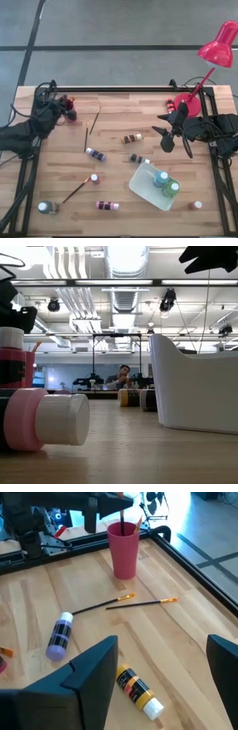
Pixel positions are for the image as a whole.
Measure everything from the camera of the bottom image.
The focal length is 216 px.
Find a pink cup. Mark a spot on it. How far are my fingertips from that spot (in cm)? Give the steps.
Where the fingertips would meet: pixel (168, 645), depth: about 10.9 cm
Pink cup: pixel (123, 549), depth: about 50.7 cm
Forward = object depth - fingertip depth = 50.7 - 10.9 = 39.8 cm
Right of the fingertips: about -6.7 cm
Down from the fingertips: about -15.7 cm
Total distance = sqrt(forward^2 + right^2 + down^2) = sqrt(39.8^2 + (-6.7)^2 + (-15.7)^2) = 43.3 cm
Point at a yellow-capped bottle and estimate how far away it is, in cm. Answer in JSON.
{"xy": [137, 689], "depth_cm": 34.1}
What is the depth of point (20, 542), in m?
0.557
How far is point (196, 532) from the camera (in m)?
2.517
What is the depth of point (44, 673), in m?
0.389
